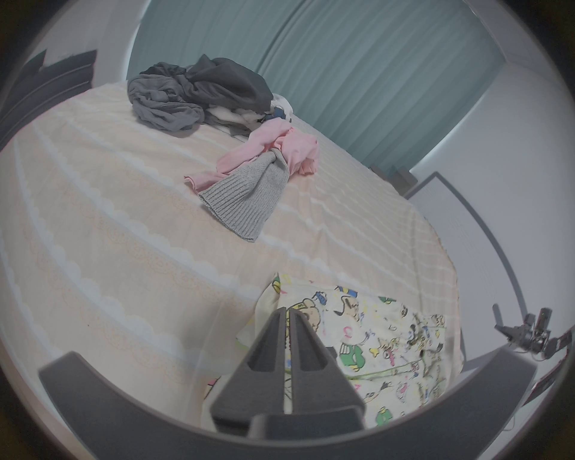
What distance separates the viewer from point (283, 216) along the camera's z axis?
0.251 m

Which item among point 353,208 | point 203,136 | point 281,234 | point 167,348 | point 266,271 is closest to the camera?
point 167,348

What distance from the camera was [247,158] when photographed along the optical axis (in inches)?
8.84

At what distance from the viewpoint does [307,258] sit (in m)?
0.225

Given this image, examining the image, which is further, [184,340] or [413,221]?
[413,221]

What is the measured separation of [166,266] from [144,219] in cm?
6.2

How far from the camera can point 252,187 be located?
8.61 inches

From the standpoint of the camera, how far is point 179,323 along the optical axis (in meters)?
0.104

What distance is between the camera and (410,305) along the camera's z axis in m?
0.323

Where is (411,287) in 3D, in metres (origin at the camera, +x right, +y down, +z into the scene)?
(0.382, 0.178, 0.376)

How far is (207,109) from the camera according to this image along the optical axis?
28.2 cm

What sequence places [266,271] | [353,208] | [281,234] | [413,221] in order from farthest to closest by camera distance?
[413,221] > [353,208] > [281,234] > [266,271]

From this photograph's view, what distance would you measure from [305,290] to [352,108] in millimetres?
1535

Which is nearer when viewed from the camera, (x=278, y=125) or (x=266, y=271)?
(x=266, y=271)

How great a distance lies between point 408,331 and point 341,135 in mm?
1521

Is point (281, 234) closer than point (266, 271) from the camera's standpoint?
No

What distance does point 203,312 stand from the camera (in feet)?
0.395

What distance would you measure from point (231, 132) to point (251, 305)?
14.76 inches

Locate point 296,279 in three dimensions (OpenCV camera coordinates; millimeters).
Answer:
(12, 61, 186)

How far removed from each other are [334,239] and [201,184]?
24.3cm

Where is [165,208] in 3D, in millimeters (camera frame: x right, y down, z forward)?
(-143, -25, 153)

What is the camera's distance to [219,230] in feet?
0.587

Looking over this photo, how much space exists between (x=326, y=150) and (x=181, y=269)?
0.797 m
